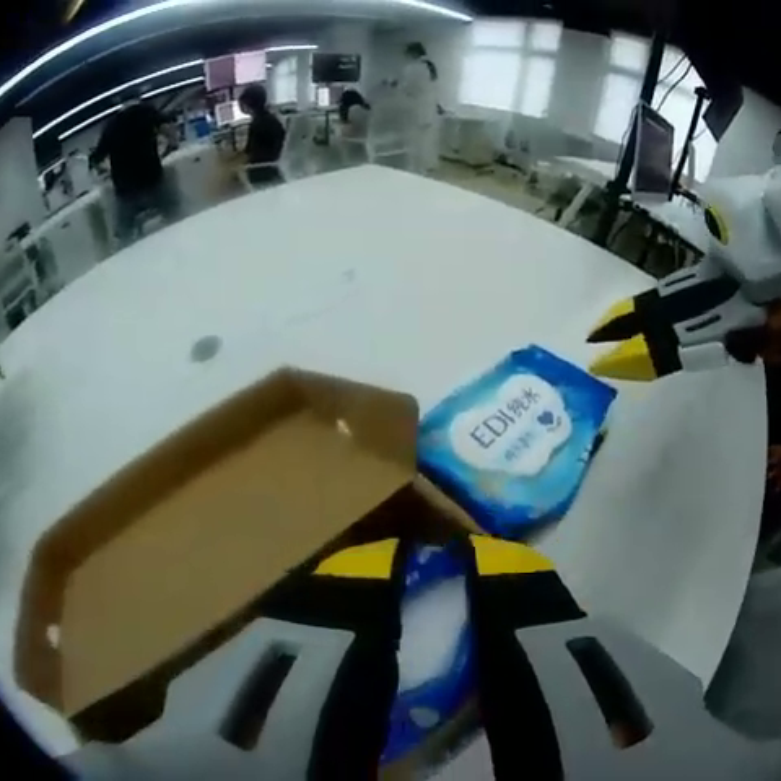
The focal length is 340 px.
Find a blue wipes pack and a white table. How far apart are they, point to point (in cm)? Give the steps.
Blue wipes pack: pixel (518, 433), depth ≈ 24.9 cm
White table: pixel (309, 261), depth ≈ 45.8 cm
Gap in the image plane ≈ 33.0 cm
Depth gap = 45.8 − 24.9 = 20.9 cm
Distance = √(gap in the image plane² + depth gap²) = √(33.0² + 20.9²) = 39.1 cm
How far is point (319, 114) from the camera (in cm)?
250.9
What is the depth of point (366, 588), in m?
0.074
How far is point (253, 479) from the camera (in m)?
0.210
